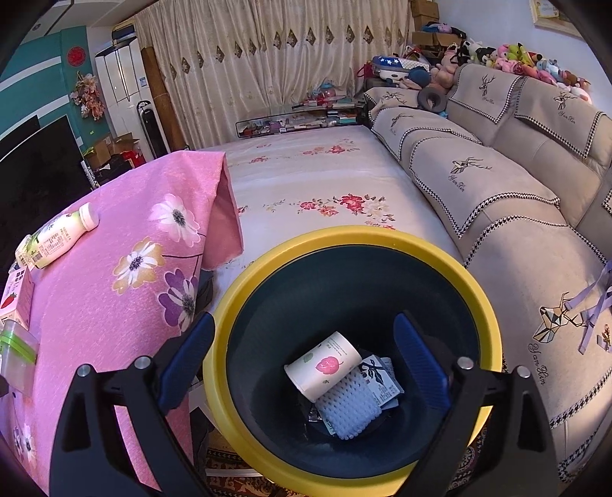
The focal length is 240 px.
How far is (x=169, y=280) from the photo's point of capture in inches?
6.96

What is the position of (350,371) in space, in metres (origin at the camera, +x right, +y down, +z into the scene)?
(0.058, 0.150, 0.261)

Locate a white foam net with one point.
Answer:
(352, 409)

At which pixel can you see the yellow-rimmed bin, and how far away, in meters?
(344, 239), 0.225 meters

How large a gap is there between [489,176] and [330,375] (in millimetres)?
827

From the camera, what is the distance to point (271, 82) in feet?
6.843

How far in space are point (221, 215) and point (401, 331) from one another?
42.4cm

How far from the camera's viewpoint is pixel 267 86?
2116mm

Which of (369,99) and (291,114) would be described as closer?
(369,99)

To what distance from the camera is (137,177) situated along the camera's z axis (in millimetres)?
289

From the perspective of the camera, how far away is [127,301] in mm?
143

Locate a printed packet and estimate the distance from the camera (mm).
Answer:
(383,379), 262 mm

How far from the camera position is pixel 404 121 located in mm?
1155

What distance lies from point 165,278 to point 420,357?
0.190 meters

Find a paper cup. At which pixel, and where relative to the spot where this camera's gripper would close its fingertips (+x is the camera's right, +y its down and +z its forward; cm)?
[325,365], offset (2.4, 9.7, 12.1)

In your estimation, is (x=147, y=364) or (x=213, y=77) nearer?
(x=147, y=364)

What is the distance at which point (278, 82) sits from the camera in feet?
6.854

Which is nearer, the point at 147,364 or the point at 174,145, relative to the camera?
the point at 147,364

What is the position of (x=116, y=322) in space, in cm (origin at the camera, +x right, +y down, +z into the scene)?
(-14.3, 5.4, 13.1)

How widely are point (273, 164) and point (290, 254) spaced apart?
4.686 ft

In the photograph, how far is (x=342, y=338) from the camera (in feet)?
0.891
